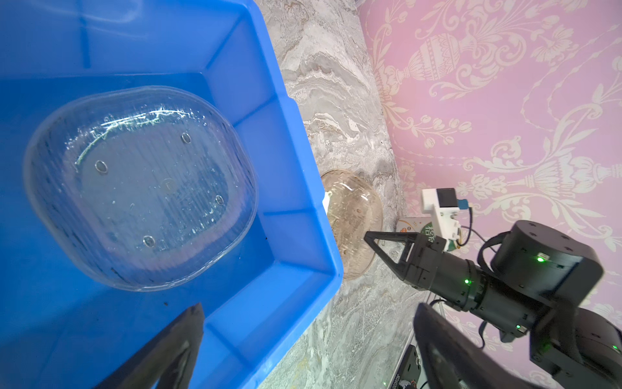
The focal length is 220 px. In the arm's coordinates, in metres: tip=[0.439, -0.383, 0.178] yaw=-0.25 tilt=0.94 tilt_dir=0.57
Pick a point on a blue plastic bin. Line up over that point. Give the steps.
Blue plastic bin: at (76, 49)
Spot straight below the gripper: (203, 274)
Error right in the picture: about -0.091 m
Error up in the picture: about 0.143 m
Picture right, in the arm's axes = (cos(yaw), sin(yaw)) = (cos(-0.25), sin(-0.25)) = (0.969, -0.247)
Picture up, in the arm's axes = (-sin(yaw), cos(yaw)) = (0.247, 0.969)
Move = error right * picture right + error up * picture up = -0.091 * (0.969, -0.247) + 0.143 * (0.247, 0.969) = (-0.053, 0.161) m
New position = tip + move = (0.439, -0.383) + (-0.053, 0.161) = (0.386, -0.222) m
Length of the move = sqrt((-0.053)^2 + 0.161^2) = 0.169 m
Lined up already (within 0.02 m)? 0.169 >= 0.02, so no
